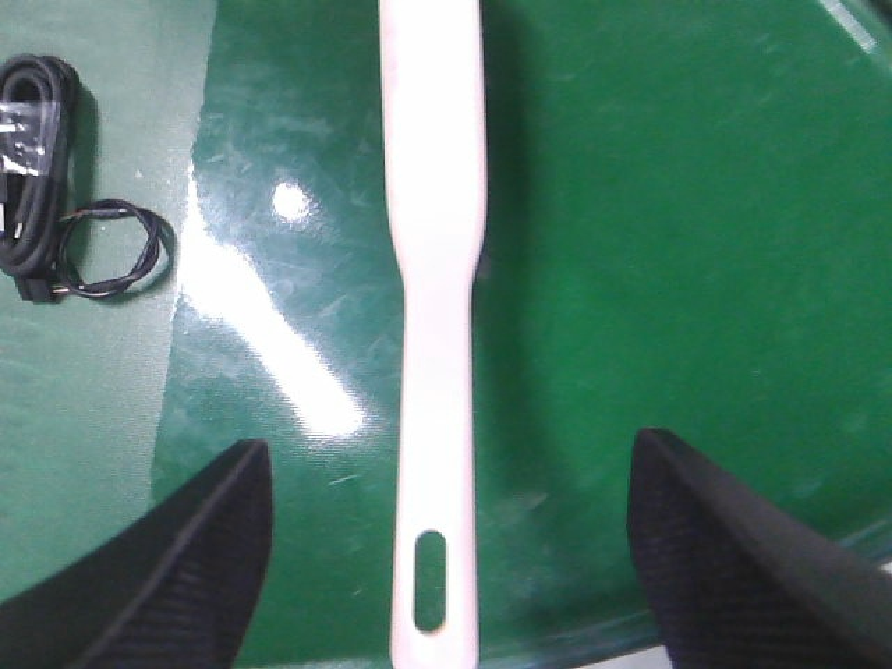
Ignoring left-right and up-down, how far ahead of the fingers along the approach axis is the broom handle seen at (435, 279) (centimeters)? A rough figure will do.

13

